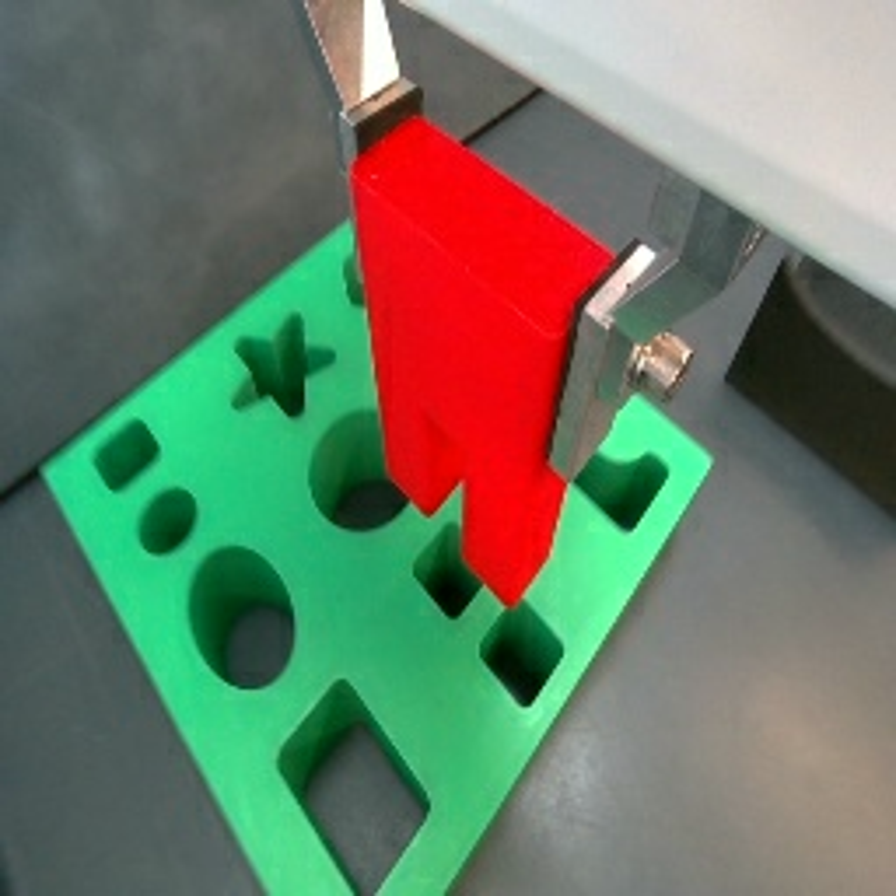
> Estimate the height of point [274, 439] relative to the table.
Roughly 49 millimetres
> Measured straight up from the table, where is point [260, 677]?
Roughly 0 millimetres
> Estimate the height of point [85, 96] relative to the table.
Roughly 98 millimetres
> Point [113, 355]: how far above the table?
Roughly 18 millimetres
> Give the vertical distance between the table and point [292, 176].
Roughly 34 millimetres
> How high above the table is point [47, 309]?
Roughly 47 millimetres
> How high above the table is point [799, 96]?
Roughly 232 millimetres
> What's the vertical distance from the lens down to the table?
Roughly 263 millimetres
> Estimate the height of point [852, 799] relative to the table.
Roughly 0 millimetres
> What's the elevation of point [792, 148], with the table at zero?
Roughly 228 millimetres
